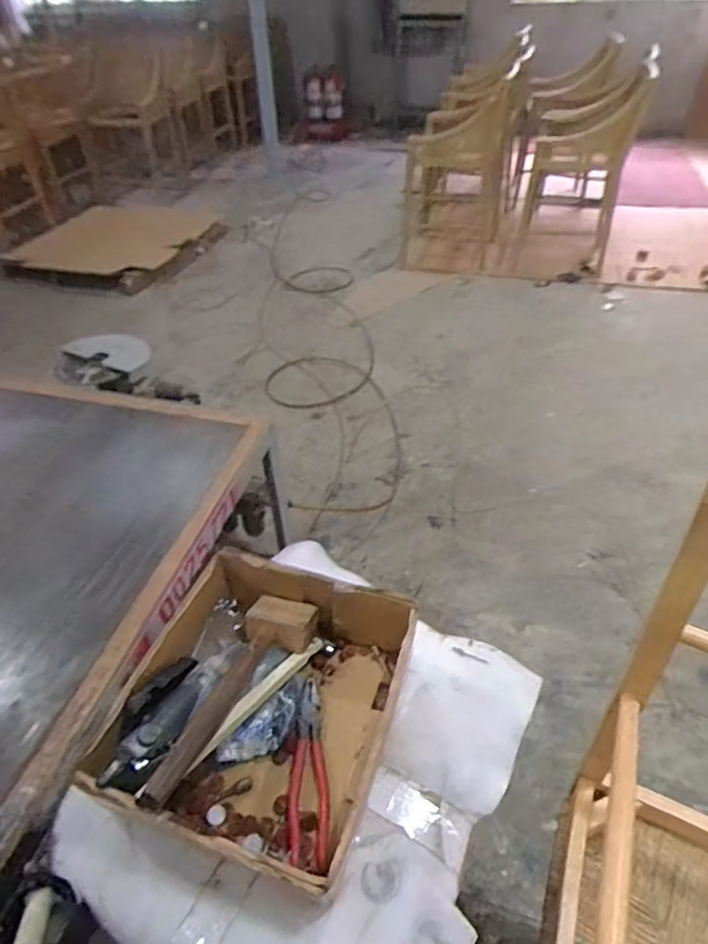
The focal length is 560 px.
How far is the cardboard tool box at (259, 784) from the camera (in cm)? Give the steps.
Endpoints: (315, 575), (201, 848)
Physical size: about 35.4 cm
Size in pixels = sqrt((315 - 201)^2 + (848 - 575)^2) = 296 px
Distance from the camera = focal length * physical size / size in pixels = 560 * 35.4 / 296 = 67.0 cm
